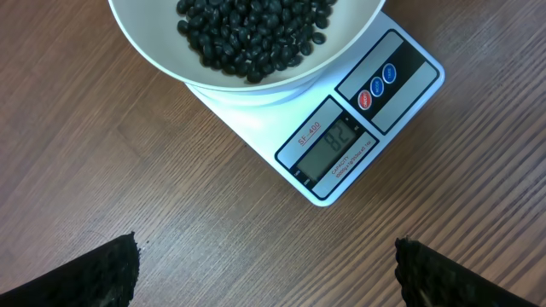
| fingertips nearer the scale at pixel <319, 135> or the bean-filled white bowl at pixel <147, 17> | The scale. |
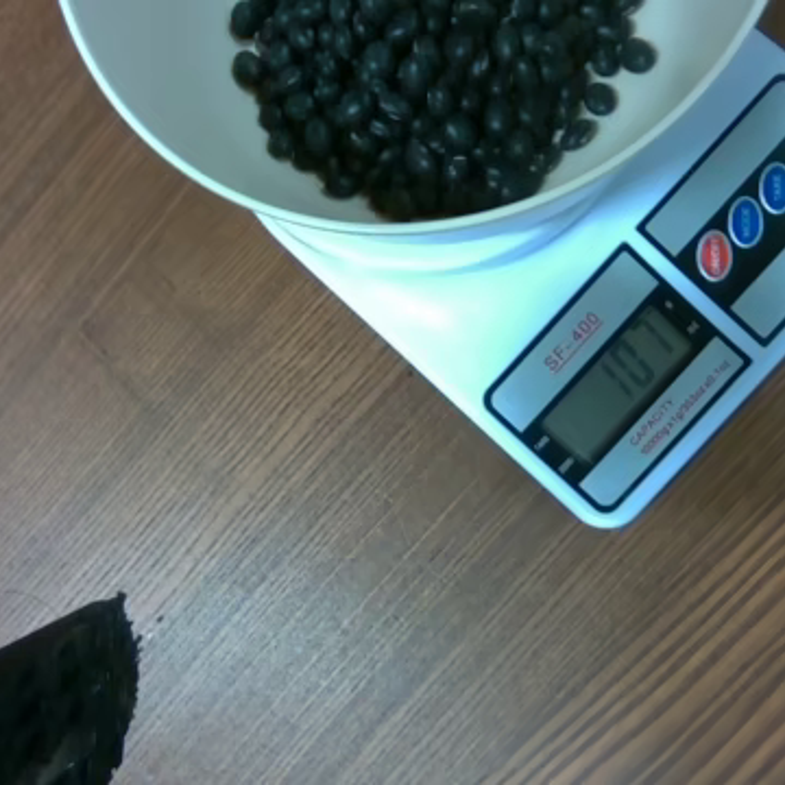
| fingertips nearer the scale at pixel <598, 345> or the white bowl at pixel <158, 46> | The scale. |
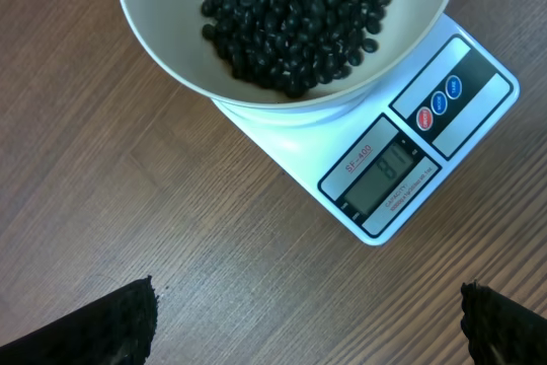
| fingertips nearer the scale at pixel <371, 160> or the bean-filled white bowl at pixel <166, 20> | The scale. |
